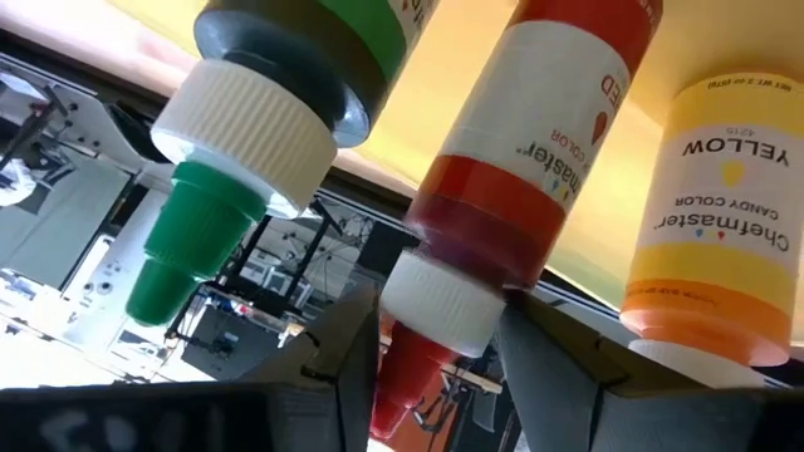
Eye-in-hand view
Input: What's the z-distance of the red squeeze bottle located at (511, 165) from the camera? Tell me briefly.
Output: Depth: 86 millimetres.
Input: The white cap located at (235, 124): how wide? Tell me briefly.
Output: roughly 15 millimetres
Input: What distance is the white cap located at (235, 124) from the camera at? Tell me briefly.
Output: Close to 57 millimetres.
